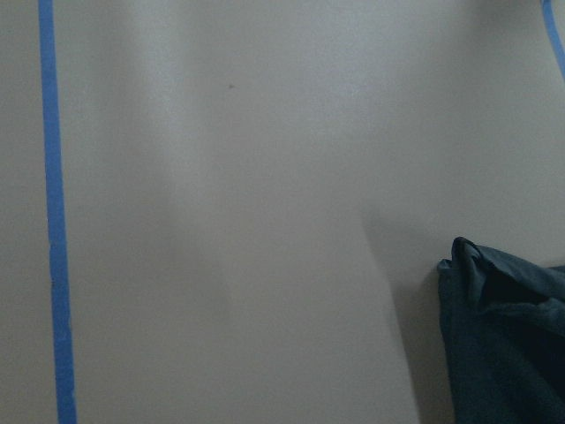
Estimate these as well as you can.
For this image, is the spot at x=17, y=71 less than 60 cm away from the camera? Yes or no?
Answer:
yes
Check if the spot at x=202, y=180 is closer to camera than the spot at x=304, y=20. Yes or no?
Answer:
yes
How far does the spot at x=251, y=165 lie from the point of view of this shot in centimetres? Just the number.
Answer:
28.6
Estimate how far from the lens the spot at x=328, y=321 is. Answer in centimetres. Just the number.
Answer:
26.7
Report the depth value at the spot at x=227, y=123. Answer in centimetres. Just the number.
Answer:
29.1
Can you estimate how far the spot at x=328, y=321 is from the spot at x=251, y=165 in centimetres? Just the number.
Answer:
11.7
Not the pixel distance, the real one: how far is the spot at x=304, y=20 from the spot at x=409, y=409 in centimetres? Just the number.
Answer:
28.9
